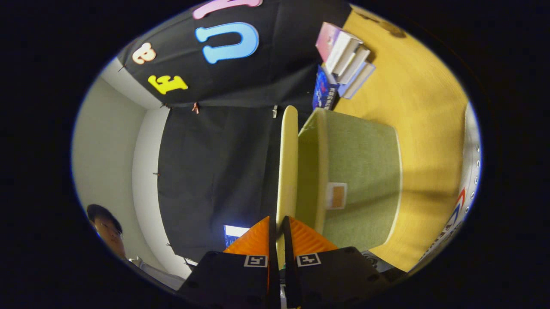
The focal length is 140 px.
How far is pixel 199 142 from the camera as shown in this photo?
1158 mm

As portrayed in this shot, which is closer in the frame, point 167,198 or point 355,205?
point 355,205

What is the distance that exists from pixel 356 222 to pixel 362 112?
32.1 cm

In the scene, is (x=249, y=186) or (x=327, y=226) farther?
(x=249, y=186)

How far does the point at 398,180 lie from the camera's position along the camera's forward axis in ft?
0.61

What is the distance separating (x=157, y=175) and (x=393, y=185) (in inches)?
73.92

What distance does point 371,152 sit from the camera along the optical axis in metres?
0.19

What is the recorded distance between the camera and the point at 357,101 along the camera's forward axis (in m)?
0.33

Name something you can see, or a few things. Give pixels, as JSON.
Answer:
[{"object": "storage box lid", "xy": [287, 171]}]

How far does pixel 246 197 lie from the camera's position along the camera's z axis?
1.05 metres

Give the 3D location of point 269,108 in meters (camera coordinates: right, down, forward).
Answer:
(-0.078, -0.504, 1.123)

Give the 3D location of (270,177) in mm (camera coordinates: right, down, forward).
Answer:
(-57, 151, 1054)

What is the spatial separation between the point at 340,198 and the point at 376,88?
308 millimetres

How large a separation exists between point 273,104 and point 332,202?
1109mm

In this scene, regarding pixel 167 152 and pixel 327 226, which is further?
pixel 167 152

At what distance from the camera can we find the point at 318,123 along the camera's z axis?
0.646 ft

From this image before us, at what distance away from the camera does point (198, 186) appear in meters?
1.09

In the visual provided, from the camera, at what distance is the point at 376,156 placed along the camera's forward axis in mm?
190
